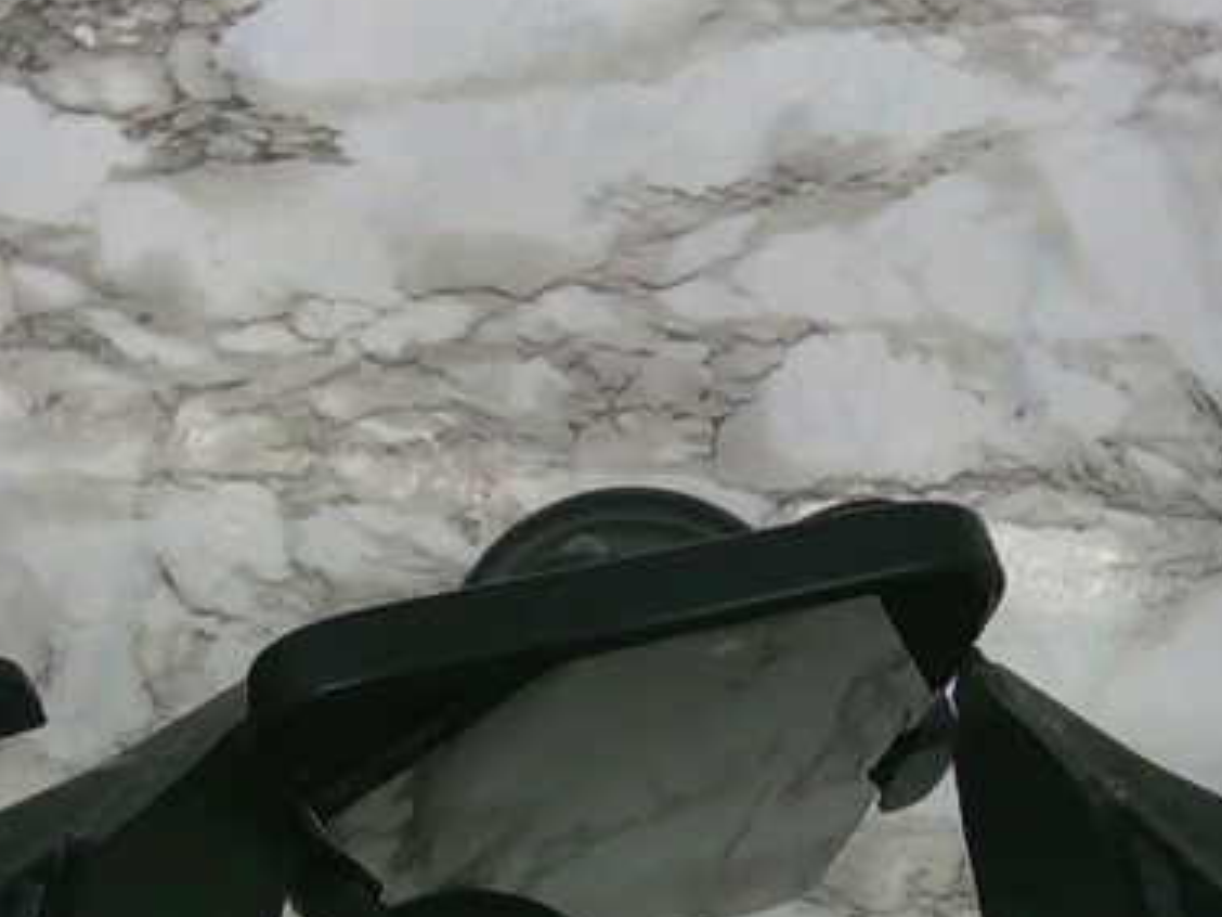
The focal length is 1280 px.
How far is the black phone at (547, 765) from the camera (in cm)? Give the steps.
Physical span ≈ 6.7 cm
Edges: (314, 814), (945, 684)
Span in the image = √((945 − 314)² + (814 − 684)²) = 644 px
Depth = focal length × physical span ÷ span in the image = 1280 × 6.7 ÷ 644 = 13.3 cm
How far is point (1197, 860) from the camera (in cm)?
8.6
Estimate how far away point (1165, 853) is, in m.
0.088
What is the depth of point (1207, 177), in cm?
37.9
